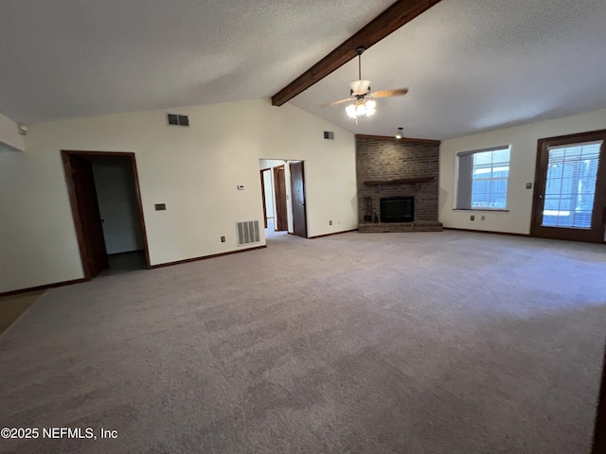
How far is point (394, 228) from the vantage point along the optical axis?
7180mm

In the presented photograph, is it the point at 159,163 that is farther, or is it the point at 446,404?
the point at 159,163

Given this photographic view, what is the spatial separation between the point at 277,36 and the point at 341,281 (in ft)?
10.3

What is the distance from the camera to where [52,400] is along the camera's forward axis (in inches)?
65.1

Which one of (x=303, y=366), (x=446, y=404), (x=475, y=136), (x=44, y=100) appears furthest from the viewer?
(x=475, y=136)

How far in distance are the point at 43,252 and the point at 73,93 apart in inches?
94.9

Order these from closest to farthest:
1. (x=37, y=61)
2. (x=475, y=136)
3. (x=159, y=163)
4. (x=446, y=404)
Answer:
(x=446, y=404), (x=37, y=61), (x=159, y=163), (x=475, y=136)

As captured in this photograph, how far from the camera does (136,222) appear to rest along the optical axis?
6.26 m

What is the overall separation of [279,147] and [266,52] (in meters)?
2.66

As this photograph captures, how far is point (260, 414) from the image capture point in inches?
58.0

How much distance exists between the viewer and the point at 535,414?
1.39 m

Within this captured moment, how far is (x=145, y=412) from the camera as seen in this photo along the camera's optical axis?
1522mm

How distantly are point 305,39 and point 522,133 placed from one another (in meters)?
5.56

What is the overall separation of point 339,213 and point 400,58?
4.11m

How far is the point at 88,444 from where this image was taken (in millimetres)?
1352

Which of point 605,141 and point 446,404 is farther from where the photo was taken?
point 605,141

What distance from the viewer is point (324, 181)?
22.4ft

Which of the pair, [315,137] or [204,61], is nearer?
[204,61]

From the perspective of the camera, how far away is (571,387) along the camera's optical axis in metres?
1.57

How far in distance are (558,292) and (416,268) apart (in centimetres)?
155

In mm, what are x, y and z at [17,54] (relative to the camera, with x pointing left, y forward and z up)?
(2336, 2061, 1414)

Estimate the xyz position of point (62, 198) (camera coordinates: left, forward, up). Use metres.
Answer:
(3.64, 3.82, 0.44)

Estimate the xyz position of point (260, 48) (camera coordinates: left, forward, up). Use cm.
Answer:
(52, 312, 222)
